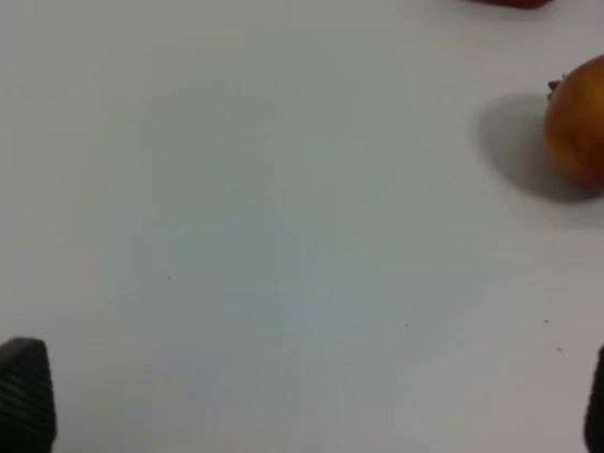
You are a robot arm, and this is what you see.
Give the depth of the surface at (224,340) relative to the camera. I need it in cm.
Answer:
35.5 centimeters.
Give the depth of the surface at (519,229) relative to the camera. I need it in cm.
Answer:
39.6 centimeters.
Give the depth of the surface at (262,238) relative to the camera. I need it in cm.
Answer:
38.9 centimeters.
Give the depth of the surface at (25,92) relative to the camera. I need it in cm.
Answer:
44.7 centimeters.
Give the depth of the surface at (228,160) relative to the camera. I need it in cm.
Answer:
42.0 centimeters.
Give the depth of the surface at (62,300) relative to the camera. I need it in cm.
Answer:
36.6 centimeters.
